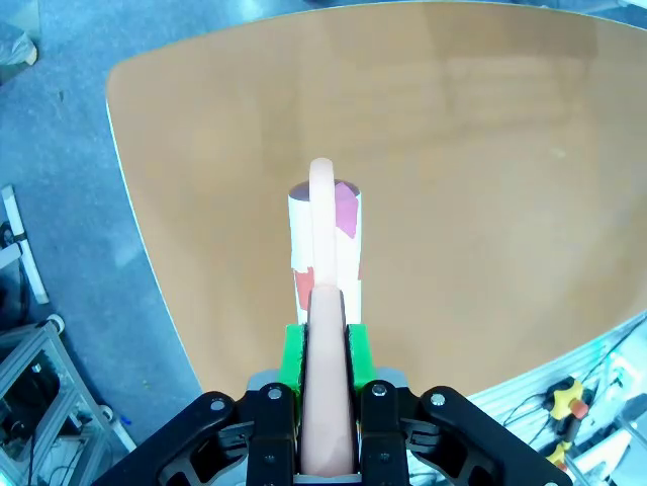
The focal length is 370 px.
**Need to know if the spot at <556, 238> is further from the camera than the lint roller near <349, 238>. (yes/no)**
Yes

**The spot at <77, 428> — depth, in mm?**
1222 mm

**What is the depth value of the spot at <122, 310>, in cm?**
127.7 cm

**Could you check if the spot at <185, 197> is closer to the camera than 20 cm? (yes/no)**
No

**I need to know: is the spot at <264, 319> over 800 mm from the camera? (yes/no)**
No

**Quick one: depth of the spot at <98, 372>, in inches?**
53.1 in

